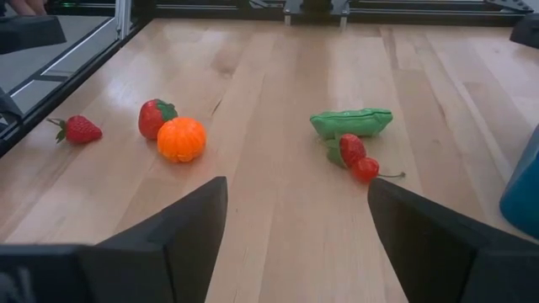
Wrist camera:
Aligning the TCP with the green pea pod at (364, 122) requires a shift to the right.
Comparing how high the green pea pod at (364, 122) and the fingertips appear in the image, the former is higher.
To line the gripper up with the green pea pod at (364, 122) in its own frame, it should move 9.5 centimetres to the right and 2.2 centimetres down.
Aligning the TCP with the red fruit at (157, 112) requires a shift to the left.
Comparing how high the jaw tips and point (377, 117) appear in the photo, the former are lower.
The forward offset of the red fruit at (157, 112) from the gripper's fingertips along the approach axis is 21.0 centimetres.
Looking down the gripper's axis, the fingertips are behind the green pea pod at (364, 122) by 20.1 centimetres.
